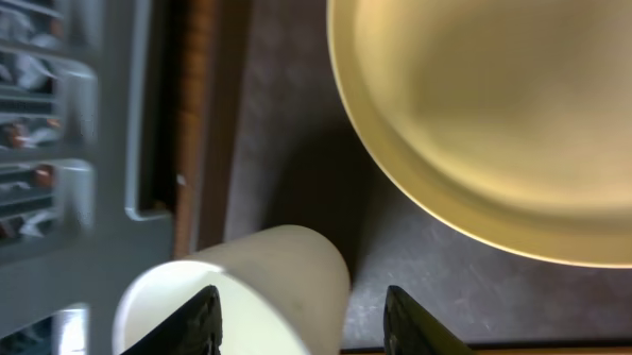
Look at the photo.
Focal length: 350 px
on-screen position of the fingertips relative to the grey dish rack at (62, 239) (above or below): Below.
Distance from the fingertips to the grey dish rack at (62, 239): 116 millimetres.
